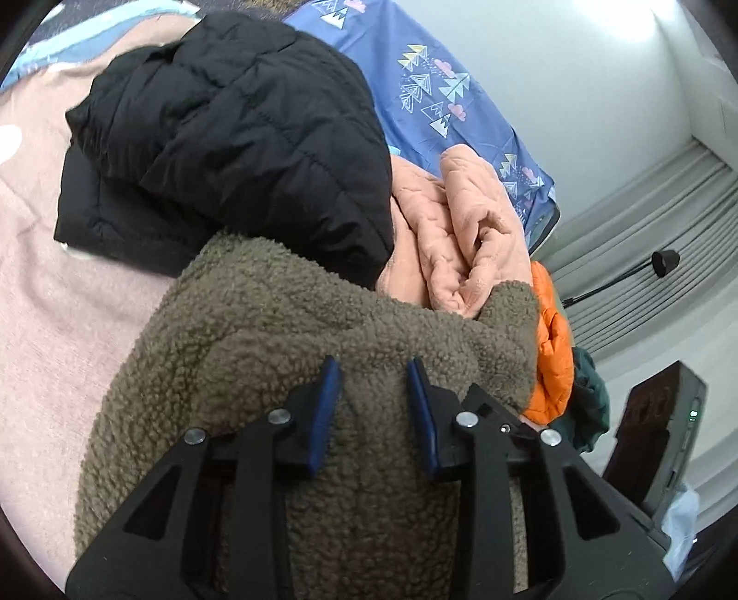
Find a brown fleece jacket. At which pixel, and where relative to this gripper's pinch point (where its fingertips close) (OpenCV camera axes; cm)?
[286, 314], offset (-3.6, -2.7, -1.1)

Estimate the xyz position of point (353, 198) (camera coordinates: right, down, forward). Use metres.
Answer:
(-0.011, -0.060, 0.168)

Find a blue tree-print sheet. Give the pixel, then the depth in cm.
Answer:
(415, 69), 76.3 cm

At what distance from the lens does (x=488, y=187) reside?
0.33 meters

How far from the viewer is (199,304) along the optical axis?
0.347 ft

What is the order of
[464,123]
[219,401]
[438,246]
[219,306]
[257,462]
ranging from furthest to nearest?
1. [464,123]
2. [438,246]
3. [219,306]
4. [219,401]
5. [257,462]

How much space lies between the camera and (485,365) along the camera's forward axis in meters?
0.15

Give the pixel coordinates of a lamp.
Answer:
[664,263]

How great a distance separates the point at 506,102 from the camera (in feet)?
3.13

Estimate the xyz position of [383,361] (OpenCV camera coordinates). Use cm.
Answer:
(0.5, 2.8, 11.7)

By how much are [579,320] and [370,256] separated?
1.50 metres

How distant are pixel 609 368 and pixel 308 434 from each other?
1505 mm

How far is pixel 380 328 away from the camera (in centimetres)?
12.6

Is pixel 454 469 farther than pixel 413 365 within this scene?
No

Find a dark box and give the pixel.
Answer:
(655, 429)

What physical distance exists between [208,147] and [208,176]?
1.6cm

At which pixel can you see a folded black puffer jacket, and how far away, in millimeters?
[240,134], 112 millimeters

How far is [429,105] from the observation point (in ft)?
2.77

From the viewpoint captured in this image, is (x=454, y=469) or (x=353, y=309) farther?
(x=353, y=309)

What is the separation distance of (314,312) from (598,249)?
1.75m

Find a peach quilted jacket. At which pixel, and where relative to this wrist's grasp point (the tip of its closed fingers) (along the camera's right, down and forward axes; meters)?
[466,231], offset (0.099, -0.101, 0.148)

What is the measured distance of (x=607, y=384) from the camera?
950 millimetres

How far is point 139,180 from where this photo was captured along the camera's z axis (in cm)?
11.0
